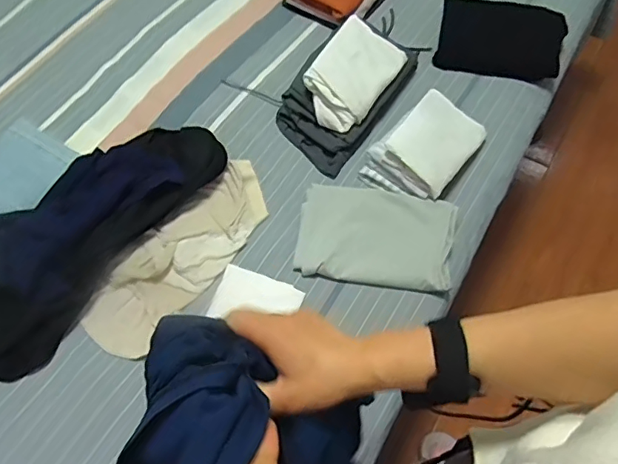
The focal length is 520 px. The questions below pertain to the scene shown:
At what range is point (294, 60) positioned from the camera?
1112 mm

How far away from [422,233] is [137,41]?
0.770 m

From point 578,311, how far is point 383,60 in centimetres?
81.8

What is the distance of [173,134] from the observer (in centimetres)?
99.7

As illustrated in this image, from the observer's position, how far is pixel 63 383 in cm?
80.0

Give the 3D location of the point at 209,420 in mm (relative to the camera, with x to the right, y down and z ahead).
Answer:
(-63, 119, 327)

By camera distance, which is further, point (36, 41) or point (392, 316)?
point (36, 41)

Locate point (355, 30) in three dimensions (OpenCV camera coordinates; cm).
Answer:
(9.1, -39.3, 104.4)

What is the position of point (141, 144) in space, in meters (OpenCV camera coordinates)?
(-0.306, -0.159, 0.963)

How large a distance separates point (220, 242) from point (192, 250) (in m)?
0.052

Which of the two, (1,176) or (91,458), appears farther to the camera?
(1,176)

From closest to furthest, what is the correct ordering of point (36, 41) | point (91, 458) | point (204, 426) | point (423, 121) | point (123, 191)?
point (204, 426) → point (91, 458) → point (123, 191) → point (423, 121) → point (36, 41)

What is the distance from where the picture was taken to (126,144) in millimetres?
960

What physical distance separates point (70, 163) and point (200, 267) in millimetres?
307

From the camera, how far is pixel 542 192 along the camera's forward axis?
1.962m

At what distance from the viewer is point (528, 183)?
6.399 feet

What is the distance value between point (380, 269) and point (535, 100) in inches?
23.23

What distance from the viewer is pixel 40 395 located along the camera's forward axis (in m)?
0.790

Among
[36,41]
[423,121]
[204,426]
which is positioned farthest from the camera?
[36,41]

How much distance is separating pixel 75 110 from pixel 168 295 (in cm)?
49.1

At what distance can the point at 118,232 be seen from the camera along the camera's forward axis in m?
0.872

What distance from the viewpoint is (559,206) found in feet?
6.388

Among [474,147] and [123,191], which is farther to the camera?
[474,147]
